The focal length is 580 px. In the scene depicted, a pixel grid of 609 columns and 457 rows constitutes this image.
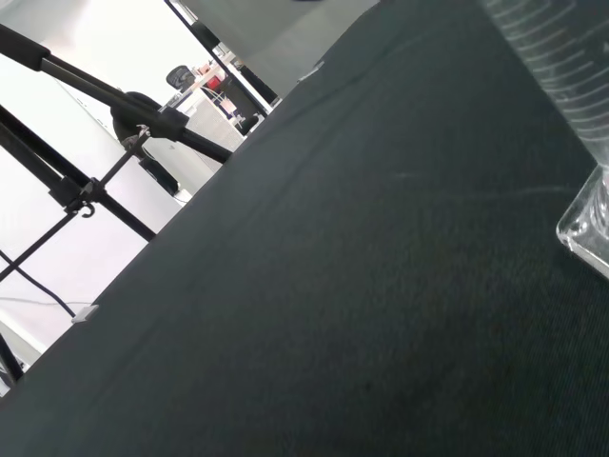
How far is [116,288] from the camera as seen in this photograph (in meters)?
0.546

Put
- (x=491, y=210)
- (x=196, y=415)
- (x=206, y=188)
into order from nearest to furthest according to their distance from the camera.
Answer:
(x=491, y=210), (x=196, y=415), (x=206, y=188)

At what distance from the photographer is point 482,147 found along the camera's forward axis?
24.1cm

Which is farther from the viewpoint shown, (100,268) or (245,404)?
(100,268)

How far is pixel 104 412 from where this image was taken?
31.0 centimetres

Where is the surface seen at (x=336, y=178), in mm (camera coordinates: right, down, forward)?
(17, -30, 345)

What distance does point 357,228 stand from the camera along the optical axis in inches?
10.44

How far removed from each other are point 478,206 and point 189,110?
2385 millimetres

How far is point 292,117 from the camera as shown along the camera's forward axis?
23.69 inches

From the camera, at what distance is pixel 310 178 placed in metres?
0.382

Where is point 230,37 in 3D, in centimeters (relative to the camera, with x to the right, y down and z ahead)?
(-29.1, -73.2, 222.6)

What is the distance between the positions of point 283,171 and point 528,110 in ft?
0.780

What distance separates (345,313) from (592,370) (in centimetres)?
10.0

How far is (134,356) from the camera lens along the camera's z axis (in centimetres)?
34.8

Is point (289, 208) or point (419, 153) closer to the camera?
point (419, 153)

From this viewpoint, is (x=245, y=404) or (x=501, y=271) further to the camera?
(x=245, y=404)

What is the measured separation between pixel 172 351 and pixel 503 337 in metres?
0.204

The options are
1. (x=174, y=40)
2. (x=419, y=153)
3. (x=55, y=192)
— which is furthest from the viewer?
(x=174, y=40)

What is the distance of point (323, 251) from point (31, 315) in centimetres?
213.4

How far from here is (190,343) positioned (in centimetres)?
30.1

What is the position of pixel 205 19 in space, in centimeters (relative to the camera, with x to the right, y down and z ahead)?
(-39.2, -80.7, 224.8)

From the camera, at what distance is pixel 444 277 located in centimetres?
18.7

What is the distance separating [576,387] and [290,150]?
0.384m
